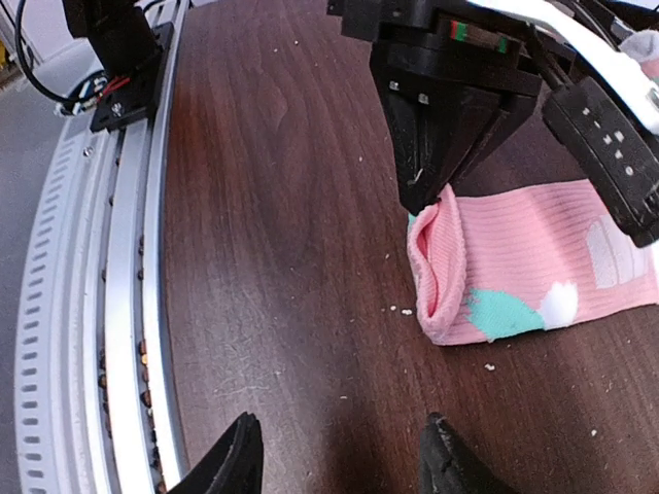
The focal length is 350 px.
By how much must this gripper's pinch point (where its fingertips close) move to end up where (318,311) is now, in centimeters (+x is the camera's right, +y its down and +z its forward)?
(-1.0, -2.1, 8.1)

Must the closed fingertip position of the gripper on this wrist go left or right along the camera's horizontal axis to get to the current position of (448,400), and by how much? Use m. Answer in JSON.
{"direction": "right", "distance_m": 0.051}

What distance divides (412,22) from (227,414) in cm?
17.8

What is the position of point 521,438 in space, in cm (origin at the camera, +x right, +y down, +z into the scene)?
(8.9, 9.3, 13.3)

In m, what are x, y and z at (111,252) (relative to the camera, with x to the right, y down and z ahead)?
(-0.146, 0.005, 0.198)

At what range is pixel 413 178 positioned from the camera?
16.6 cm

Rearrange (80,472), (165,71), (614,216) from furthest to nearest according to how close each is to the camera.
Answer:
(165,71) > (80,472) > (614,216)

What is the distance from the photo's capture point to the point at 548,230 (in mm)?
172

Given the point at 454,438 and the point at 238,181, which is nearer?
the point at 454,438

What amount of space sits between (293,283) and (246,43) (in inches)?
10.50

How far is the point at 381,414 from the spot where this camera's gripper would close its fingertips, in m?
0.062

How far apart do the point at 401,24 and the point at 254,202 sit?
0.142 metres

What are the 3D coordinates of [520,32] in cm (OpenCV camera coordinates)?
(6.8, -7.7, 9.8)

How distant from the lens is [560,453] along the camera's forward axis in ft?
0.412

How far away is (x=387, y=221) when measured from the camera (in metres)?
0.194

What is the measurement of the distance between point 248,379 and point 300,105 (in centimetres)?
19.3

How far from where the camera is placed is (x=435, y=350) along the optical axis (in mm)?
159

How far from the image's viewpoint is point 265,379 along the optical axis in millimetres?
158

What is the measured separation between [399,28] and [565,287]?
15.0 cm

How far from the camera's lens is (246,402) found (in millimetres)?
153

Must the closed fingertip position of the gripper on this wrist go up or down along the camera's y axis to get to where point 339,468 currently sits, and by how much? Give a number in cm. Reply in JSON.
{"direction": "down", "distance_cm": 4.7}

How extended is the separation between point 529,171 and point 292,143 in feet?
0.530

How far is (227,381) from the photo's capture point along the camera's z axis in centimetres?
15.8

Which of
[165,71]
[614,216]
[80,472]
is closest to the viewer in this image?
[614,216]

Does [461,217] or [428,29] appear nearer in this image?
[428,29]

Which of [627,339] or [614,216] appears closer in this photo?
[614,216]

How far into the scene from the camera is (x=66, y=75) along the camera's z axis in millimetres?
338
